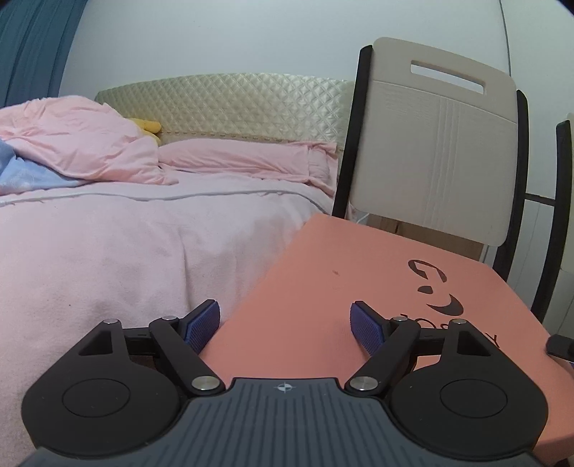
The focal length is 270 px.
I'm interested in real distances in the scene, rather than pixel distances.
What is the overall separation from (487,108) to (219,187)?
1.601 ft

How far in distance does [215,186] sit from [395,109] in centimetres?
32.6

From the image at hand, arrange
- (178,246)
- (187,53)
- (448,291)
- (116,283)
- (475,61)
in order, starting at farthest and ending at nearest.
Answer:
(187,53)
(475,61)
(448,291)
(178,246)
(116,283)

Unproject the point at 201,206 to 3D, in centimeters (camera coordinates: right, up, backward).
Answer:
(-9.1, 3.8, -28.3)

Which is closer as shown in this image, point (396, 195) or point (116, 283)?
point (116, 283)

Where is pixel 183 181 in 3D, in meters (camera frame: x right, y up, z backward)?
(-0.214, 0.127, -0.531)

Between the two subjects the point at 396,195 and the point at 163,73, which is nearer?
the point at 396,195

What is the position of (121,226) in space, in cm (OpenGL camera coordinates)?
(-12.0, 1.1, -17.1)

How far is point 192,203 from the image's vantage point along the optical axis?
301mm

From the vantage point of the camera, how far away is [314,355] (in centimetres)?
11.9

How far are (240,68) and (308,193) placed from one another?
1.067 m

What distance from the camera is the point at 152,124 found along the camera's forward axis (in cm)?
123.1

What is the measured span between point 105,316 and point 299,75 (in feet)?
4.201

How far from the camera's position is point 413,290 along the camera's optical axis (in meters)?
0.197

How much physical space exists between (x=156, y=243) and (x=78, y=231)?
5.9 cm

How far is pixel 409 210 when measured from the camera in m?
0.395

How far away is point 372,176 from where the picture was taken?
0.406 metres

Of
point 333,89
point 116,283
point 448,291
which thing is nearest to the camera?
point 116,283

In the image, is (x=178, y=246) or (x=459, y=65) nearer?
(x=178, y=246)

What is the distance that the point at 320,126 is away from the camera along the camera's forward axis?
110.7cm

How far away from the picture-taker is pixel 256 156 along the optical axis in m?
0.825

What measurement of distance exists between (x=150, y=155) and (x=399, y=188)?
0.560 m

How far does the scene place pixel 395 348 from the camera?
7.8 centimetres
